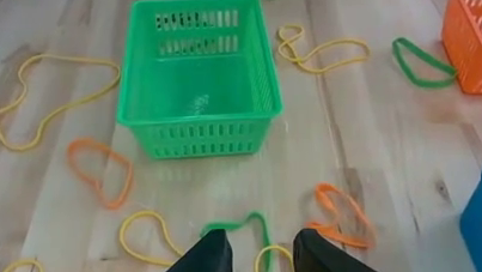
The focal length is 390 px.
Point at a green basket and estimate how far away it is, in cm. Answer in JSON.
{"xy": [201, 102], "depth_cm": 34.7}
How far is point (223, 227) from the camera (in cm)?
27.7
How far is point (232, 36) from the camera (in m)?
0.369
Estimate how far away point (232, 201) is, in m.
0.289
